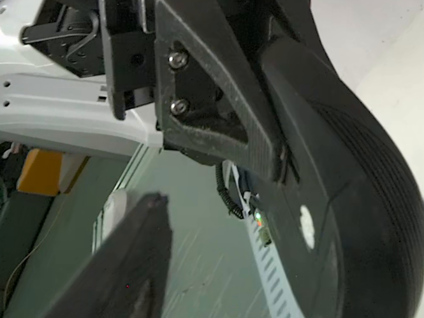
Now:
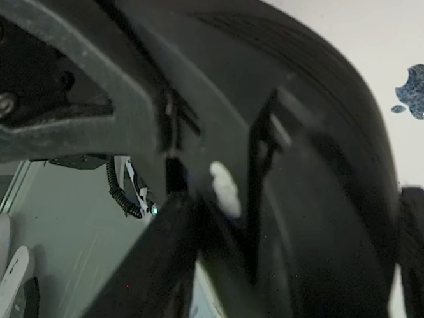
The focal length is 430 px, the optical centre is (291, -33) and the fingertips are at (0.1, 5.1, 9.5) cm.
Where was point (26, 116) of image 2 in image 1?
[191, 118]
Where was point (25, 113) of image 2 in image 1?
[191, 115]
